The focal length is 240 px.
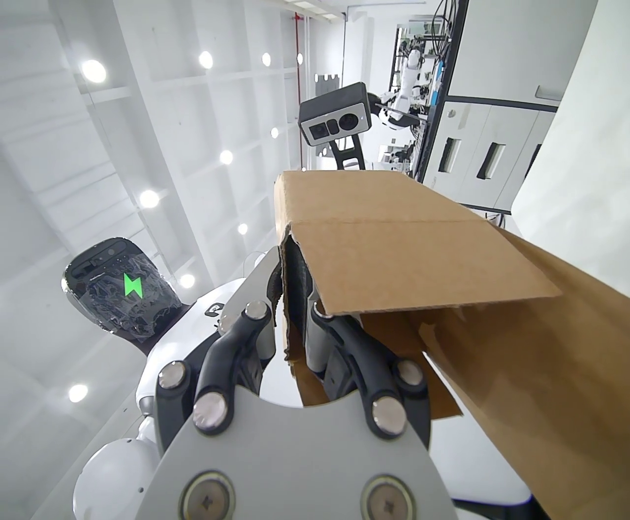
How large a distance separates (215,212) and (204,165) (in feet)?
2.715

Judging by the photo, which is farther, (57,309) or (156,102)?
(156,102)

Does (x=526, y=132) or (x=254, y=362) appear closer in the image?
(x=254, y=362)

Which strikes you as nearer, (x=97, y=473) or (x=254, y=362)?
(x=254, y=362)

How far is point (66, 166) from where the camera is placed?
2.463 meters

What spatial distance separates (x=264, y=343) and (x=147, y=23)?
4407mm

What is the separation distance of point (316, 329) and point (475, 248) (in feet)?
0.227

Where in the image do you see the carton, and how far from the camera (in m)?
[394, 237], 0.095 m

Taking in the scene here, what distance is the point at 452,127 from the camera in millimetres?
736

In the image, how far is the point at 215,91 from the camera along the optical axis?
3823mm

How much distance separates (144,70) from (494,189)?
13.164 feet

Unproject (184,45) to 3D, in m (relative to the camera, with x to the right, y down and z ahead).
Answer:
(-1.743, -3.016, 3.204)

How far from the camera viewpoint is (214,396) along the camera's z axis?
0.201 ft

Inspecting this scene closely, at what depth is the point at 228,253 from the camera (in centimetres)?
466.7

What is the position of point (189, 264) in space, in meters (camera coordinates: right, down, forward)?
(-2.048, 0.186, 4.143)

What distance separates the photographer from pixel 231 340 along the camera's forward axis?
0.252ft

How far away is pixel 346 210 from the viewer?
4.29 inches

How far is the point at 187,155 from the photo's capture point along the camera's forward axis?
3.640m
